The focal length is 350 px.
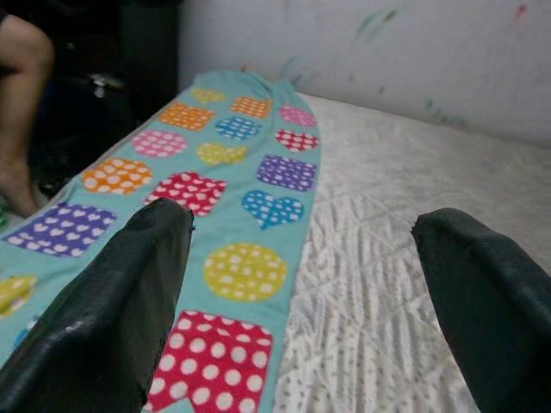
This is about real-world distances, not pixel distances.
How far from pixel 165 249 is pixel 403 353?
507 millimetres

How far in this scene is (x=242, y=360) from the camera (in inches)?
17.69

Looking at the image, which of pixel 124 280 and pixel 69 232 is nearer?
pixel 124 280

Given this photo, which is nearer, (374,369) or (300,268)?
(374,369)

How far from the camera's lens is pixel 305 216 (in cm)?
71.3

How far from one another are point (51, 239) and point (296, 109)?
2.641 ft

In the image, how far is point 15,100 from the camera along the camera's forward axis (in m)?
0.949

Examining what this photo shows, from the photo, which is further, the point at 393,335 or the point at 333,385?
the point at 393,335

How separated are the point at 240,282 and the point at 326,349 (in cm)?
16.1

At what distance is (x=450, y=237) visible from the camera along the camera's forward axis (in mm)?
83

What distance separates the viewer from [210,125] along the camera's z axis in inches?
37.70

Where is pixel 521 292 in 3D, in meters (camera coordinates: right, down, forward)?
(0.043, 0.015, 0.062)

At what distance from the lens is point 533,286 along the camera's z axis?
6.2 centimetres

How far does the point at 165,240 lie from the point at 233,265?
509 mm

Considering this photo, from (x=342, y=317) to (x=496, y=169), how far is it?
80.7cm

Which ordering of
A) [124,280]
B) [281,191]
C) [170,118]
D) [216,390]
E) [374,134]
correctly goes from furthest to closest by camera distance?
[374,134], [170,118], [281,191], [216,390], [124,280]

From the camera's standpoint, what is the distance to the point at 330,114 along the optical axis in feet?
3.878

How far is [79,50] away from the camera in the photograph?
3.401ft

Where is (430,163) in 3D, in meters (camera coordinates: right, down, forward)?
(0.442, -0.118, 1.002)

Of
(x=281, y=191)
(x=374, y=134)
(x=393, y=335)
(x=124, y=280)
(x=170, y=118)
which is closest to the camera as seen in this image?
(x=124, y=280)

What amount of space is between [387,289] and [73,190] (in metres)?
0.603

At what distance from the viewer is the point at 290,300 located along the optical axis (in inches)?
21.20

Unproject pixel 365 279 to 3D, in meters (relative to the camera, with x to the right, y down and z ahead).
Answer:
(0.154, 0.126, 0.599)
